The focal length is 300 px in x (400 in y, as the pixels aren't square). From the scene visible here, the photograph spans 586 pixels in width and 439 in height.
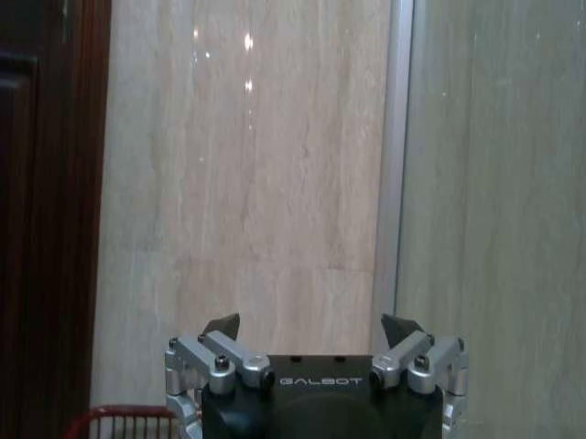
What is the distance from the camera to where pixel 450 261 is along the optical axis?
562mm

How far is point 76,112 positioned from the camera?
496 millimetres

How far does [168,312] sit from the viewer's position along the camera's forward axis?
0.518 m

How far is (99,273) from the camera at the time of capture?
0.508 meters

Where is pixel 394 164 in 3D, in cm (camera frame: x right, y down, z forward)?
(16.9, -7.6, 51.6)

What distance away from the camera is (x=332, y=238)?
1.784ft

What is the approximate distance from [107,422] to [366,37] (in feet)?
2.223

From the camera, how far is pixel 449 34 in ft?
1.817

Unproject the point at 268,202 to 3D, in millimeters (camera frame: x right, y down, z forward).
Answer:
(-51, -27, 534)

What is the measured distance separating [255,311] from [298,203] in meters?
0.166

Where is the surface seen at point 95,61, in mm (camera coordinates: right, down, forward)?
(-339, -202, 496)

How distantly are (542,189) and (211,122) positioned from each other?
0.645 metres

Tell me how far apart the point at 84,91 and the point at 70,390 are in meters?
0.377

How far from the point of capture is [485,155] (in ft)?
1.880

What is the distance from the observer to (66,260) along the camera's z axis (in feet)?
1.614

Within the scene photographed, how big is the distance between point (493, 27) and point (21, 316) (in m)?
1.036

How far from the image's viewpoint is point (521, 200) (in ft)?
1.901

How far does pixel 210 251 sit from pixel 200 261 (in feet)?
0.070
